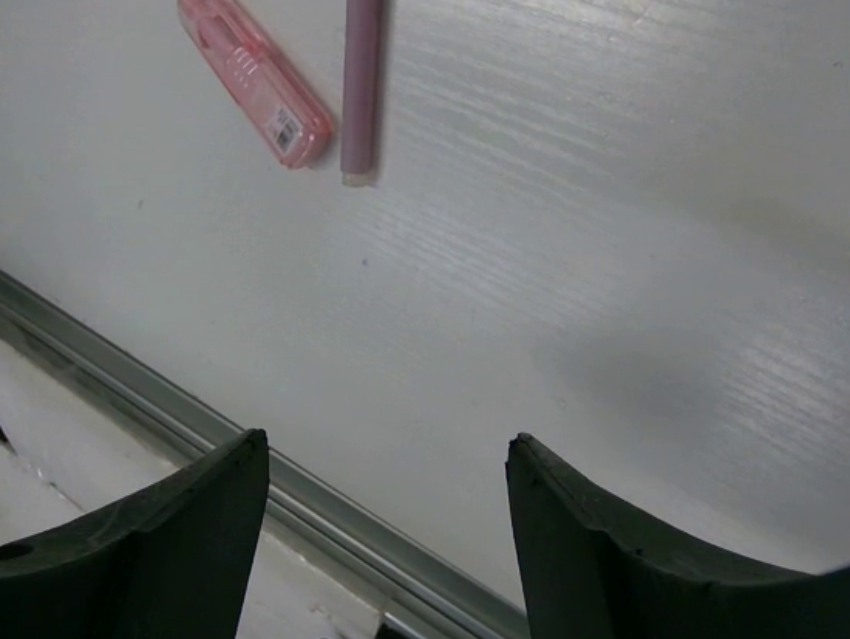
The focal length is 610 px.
What is the projected distance from the fingertips to the pink clip at [254, 81] along the approach direction (centimetres)? Tell me briefly. -> Roughly 15.7 centimeters ahead of the tips.
what's the side-to-side gap from the fingers to the pink pen at [362, 85]
[centimetres] Tell me briefly. -> Maybe 1.2 centimeters to the left.
tcp to the pink pen at [362, 85] along the approach axis, how far
[centimetres] Tell me briefly. -> Estimated 13.7 centimeters.
Would the gripper have to move left or right to meet the pink clip at [254, 81]? Tell me briefly. -> The pink clip at [254, 81]? left.
